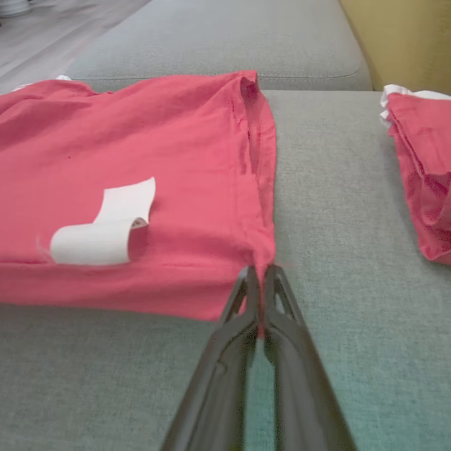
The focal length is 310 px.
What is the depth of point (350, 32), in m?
0.616
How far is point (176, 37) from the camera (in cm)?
53.4
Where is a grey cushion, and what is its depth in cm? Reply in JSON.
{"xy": [285, 38], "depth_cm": 52.6}
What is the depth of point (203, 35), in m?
0.535
